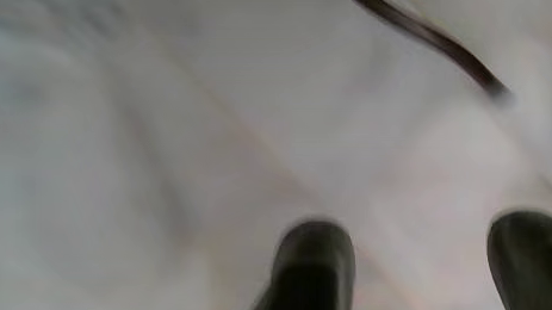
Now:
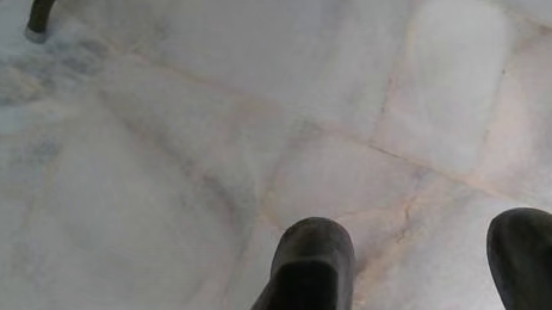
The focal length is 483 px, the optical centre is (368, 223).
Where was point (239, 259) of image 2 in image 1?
[166, 275]
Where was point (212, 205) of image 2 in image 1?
[164, 214]
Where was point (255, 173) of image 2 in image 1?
[216, 201]
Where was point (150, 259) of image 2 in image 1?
[86, 239]
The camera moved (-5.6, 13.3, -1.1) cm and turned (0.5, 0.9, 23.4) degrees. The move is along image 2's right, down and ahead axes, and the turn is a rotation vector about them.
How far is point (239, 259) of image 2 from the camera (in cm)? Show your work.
Same point in image 1: (166, 275)
Lens distortion: small
With the camera's turn undone = (166, 275) rotated by (-0.5, -0.9, -23.4) degrees = (195, 358)
Shift in y = 358 - 259 = 99 px
Pixels from centre = 358 - 223 = 135 px
Depth = (focal length × move down - pixels from centre × move ahead) / shift = (483 × 13.3 - 135 × (-1.1)) / 99 = (6423.9 - (-148.5)) / 99 = 6572.4 / 99 = 66.4 cm
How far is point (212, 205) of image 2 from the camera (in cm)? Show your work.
Same point in image 1: (164, 214)
Lens distortion: small
With the camera's turn undone = (164, 214) rotated by (-0.5, -0.9, -23.4) degrees = (169, 302)
Shift in y = 302 - 205 = 97 px
Pixels from centre = 302 - 223 = 79 px
Depth = (focal length × move down - pixels from centre × move ahead) / shift = (483 × 13.3 - 79 × (-1.1)) / 97 = (6423.9 - (-86.9)) / 97 = 6510.8 / 97 = 67.1 cm
